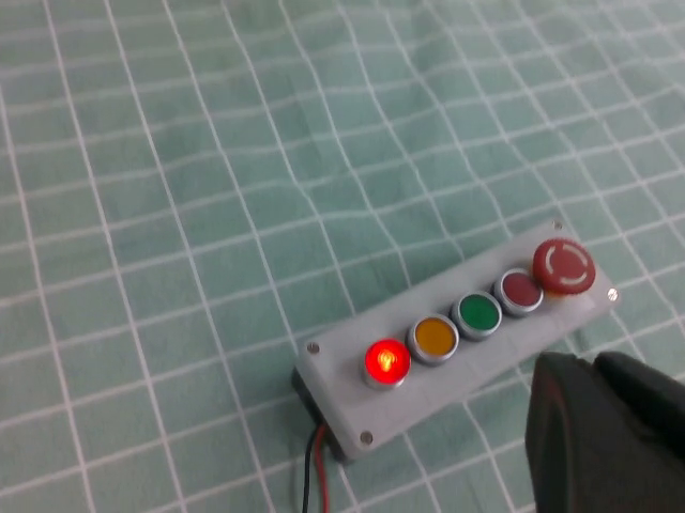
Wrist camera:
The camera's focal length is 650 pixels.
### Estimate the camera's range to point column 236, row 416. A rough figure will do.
40 centimeters.

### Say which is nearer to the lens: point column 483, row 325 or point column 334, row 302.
Point column 483, row 325.

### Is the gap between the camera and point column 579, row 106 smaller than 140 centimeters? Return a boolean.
True

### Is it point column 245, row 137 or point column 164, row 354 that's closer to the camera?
Point column 164, row 354.

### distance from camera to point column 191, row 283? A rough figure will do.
44 centimeters.

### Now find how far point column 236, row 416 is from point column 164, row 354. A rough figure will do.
6 centimeters.

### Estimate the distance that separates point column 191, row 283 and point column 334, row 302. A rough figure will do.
10 centimeters.

